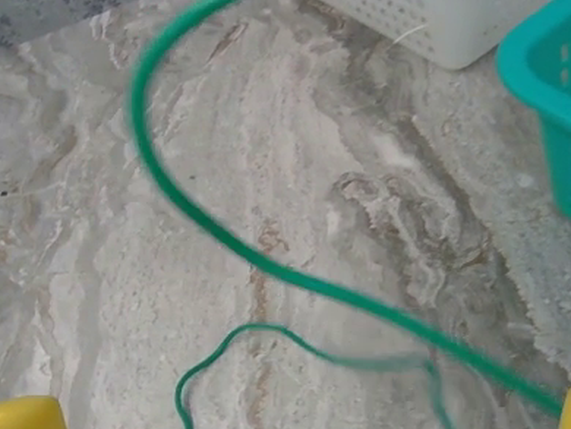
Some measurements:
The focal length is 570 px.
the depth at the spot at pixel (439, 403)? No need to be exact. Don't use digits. Twenty-six centimetres
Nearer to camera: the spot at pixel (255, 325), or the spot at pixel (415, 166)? The spot at pixel (255, 325)
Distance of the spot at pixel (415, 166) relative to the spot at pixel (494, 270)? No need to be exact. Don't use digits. Eight centimetres
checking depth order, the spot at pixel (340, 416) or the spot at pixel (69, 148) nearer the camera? The spot at pixel (340, 416)
